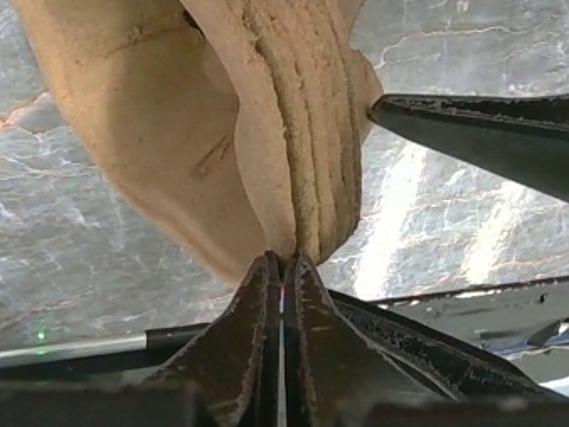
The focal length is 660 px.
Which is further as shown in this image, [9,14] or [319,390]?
[9,14]

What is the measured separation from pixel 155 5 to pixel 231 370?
0.103 m

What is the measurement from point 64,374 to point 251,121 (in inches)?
9.08

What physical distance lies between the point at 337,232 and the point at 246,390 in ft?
0.249

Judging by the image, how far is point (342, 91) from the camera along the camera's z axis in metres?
0.128

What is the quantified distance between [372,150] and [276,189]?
0.151 m

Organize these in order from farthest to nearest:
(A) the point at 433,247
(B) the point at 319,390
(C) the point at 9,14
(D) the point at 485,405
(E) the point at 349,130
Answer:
(A) the point at 433,247 > (C) the point at 9,14 > (E) the point at 349,130 > (B) the point at 319,390 > (D) the point at 485,405

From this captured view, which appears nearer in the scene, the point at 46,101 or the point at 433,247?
the point at 46,101

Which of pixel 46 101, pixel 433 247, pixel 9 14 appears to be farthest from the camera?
pixel 433 247

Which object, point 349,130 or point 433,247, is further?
point 433,247

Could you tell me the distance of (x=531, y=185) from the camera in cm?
17.6

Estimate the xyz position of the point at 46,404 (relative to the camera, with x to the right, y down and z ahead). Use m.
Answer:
(-0.012, 0.010, 0.035)

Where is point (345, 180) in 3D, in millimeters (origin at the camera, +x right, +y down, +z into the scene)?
(13, -7, 143)

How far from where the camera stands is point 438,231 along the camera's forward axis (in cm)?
32.5

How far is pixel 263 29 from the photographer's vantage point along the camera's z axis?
0.369ft

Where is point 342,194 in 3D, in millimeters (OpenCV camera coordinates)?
(13, -4, 143)

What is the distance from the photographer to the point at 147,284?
29.2 centimetres

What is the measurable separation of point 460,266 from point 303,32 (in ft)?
0.847

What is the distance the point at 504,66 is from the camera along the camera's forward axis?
261 mm

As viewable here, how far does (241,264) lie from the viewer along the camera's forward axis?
0.551ft

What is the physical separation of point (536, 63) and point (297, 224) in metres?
0.173

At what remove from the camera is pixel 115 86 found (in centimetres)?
16.3

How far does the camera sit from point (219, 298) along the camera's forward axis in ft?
1.024
